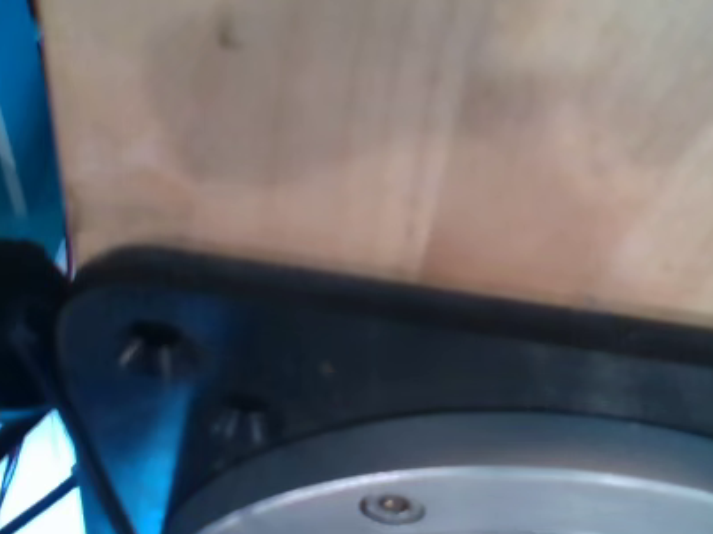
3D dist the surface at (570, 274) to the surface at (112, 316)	2 inches
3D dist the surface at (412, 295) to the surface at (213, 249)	1 inch
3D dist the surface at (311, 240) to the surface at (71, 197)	1 inch
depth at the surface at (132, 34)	4 inches
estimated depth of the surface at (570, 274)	5 inches
